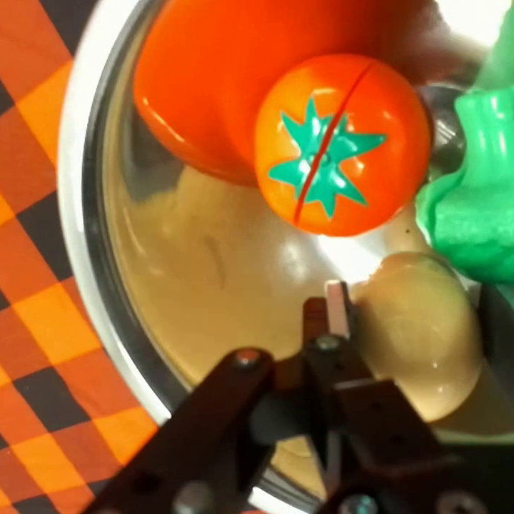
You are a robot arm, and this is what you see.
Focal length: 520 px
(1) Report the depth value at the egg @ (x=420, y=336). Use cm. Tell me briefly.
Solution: The egg @ (x=420, y=336) sits 14.4 cm from the camera.
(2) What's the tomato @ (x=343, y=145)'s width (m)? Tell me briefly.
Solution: To grasp the tomato @ (x=343, y=145), the gripper must open about 0.056 m.
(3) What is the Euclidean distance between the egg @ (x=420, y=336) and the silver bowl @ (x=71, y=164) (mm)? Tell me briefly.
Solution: The actual distance between the egg @ (x=420, y=336) and the silver bowl @ (x=71, y=164) is close to 108 mm.
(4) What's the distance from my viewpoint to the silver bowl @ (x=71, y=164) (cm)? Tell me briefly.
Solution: The silver bowl @ (x=71, y=164) lies at roughly 14.6 cm from the camera.
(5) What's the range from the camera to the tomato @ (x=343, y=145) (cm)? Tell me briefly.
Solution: The tomato @ (x=343, y=145) has a depth from the camera of 15.5 cm.
